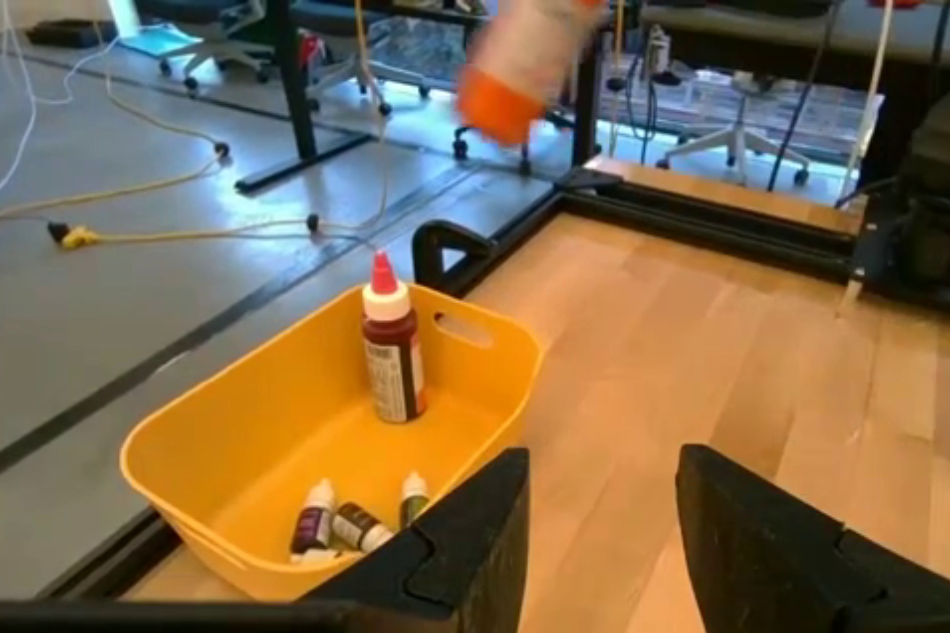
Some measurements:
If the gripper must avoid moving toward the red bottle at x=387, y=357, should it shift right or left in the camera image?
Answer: right
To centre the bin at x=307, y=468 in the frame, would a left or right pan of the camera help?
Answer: left
